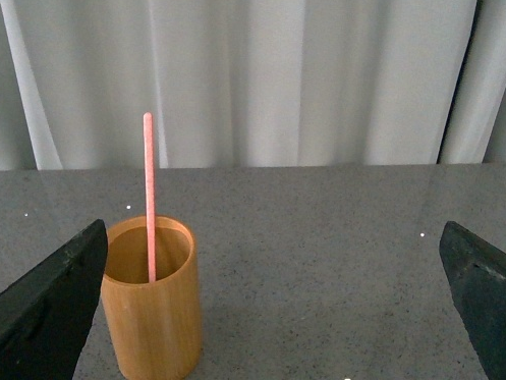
fingertip move to the holder at (152, 312) (L/R, U/D, F/B): 0.067 metres left, 0.188 metres down, 0.118 metres forward
jaw tips to the chopstick at (150, 196) forward along the gripper's pointing direction: 0.191 metres
L/R of the chopstick at (150, 196) w.r.t. gripper: Left
